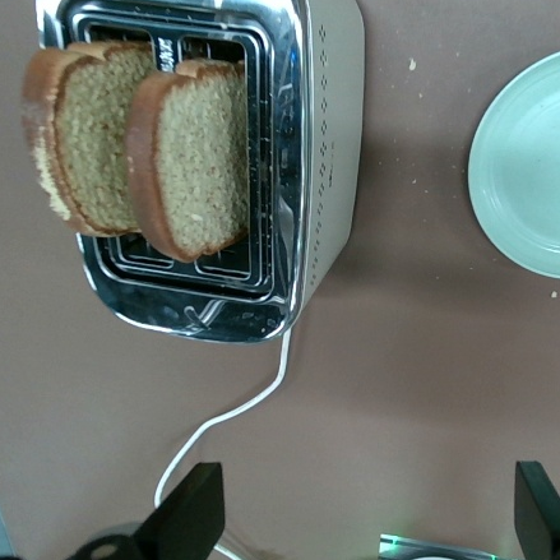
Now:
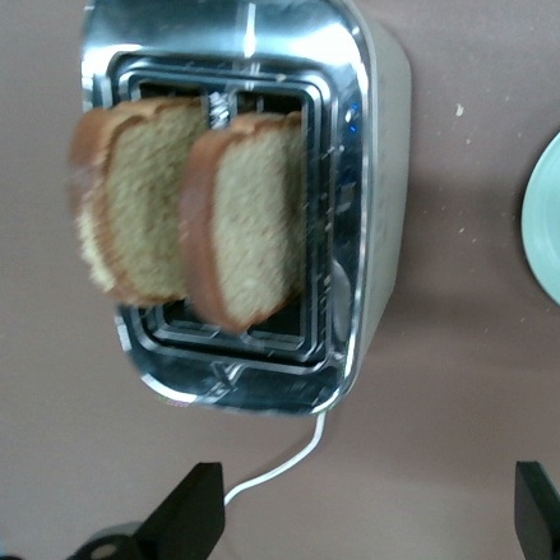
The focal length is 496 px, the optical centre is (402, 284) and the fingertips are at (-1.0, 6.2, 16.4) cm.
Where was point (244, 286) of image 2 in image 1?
[191, 219]
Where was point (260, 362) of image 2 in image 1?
[212, 294]
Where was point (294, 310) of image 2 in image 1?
[244, 247]
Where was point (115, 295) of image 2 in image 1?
[72, 226]
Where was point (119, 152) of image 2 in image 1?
[70, 90]
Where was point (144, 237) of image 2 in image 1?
[98, 173]
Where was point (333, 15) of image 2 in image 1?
out of view
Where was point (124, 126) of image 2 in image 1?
[75, 66]
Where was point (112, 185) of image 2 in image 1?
[65, 121]
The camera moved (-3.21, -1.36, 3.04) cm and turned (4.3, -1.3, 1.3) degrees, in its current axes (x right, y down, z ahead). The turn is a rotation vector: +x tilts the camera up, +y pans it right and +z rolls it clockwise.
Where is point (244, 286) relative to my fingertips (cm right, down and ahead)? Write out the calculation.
Same point in image 1: (191, 219)
Lens distortion: small
Without the rotation = (191, 219) rotated by (-4.3, 1.3, -1.3) degrees = (205, 262)
Shift in x = 205 - 244 = -39 px
Pixels from centre = 205 - 402 = -197 px
Depth = (focal length × move right - pixels from centre × move ahead) / shift = (496 × (-3.21) - (-197) × 3.04) / (-39) = (-1592.16 - (-598.88)) / (-39) = -993.28 / (-39) = 25.5 cm
Right of the camera = (x - centre x) × depth / focal length = (244 - 402) × 25.5 / 496 = -8.1 cm
Down from the camera = (y - centre y) × depth / focal length = (286 - 284) × 25.5 / 496 = 0.1 cm
Offset = (right, down, depth) - fingertips = (-8.1, 0.1, 25.5) - (-1.0, 6.2, 16.4) = (-7.1, -6.1, 9.1) cm
Between the fingers? no
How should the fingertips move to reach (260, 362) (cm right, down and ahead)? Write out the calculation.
Same point in image 1: (212, 294)
Lens distortion: small
Without the rotation = (212, 294) rotated by (-4.3, 1.3, -1.3) degrees = (225, 335)
Shift in x = 225 - 260 = -35 px
Pixels from centre = 225 - 402 = -177 px
Depth = (focal length × move right - pixels from centre × move ahead) / shift = (496 × (-3.21) - (-177) × 3.04) / (-35) = (-1592.16 - (-538.08)) / (-35) = -1054.08 / (-35) = 30.1 cm
Right of the camera = (x - centre x) × depth / focal length = (260 - 402) × 30.1 / 496 = -8.6 cm
Down from the camera = (y - centre y) × depth / focal length = (362 - 284) × 30.1 / 496 = 4.7 cm
Offset = (right, down, depth) - fingertips = (-8.6, 4.7, 30.1) - (-1.0, 6.2, 16.4) = (-7.6, -1.5, 13.7) cm
Between the fingers? no
